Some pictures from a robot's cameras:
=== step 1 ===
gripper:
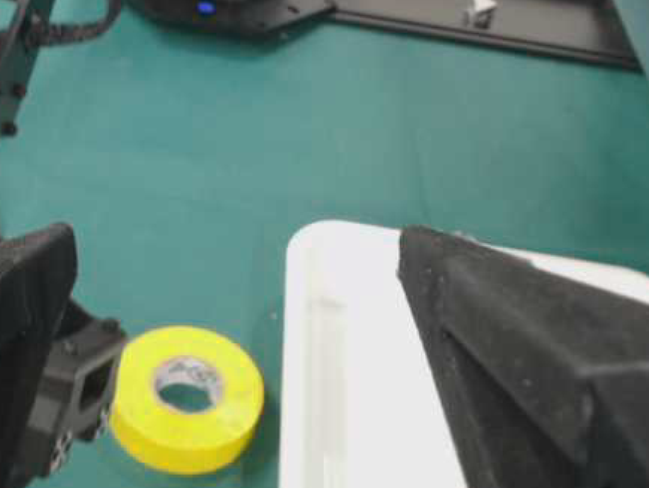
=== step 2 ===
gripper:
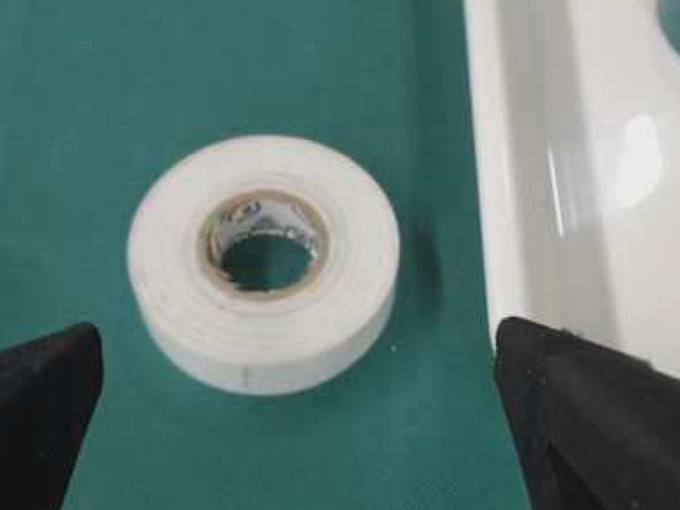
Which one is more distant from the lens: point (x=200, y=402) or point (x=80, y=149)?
point (x=80, y=149)
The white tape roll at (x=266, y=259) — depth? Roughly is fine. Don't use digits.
thirty-three centimetres
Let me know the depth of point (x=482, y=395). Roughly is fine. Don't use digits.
thirty-one centimetres
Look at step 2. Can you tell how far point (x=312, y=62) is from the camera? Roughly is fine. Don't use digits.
thirty-eight centimetres
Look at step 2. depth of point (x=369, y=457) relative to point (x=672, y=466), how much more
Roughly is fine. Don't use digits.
twenty-one centimetres
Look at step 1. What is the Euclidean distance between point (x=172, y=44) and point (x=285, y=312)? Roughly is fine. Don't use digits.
thirty centimetres
